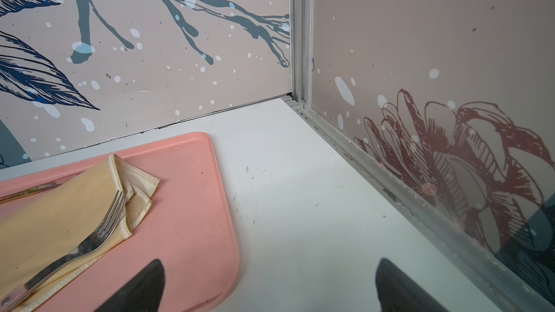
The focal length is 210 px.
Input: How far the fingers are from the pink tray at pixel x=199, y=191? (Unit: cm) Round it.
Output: 21
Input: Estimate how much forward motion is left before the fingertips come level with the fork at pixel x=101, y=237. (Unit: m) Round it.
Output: 0.10
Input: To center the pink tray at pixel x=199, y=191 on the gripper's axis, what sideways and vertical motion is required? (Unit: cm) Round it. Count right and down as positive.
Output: -9, 8
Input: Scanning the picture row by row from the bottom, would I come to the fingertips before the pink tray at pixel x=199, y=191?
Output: yes
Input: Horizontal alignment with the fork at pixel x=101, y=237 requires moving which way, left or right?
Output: left
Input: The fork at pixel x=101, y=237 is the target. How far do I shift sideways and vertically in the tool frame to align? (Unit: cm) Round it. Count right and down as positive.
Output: -18, 9
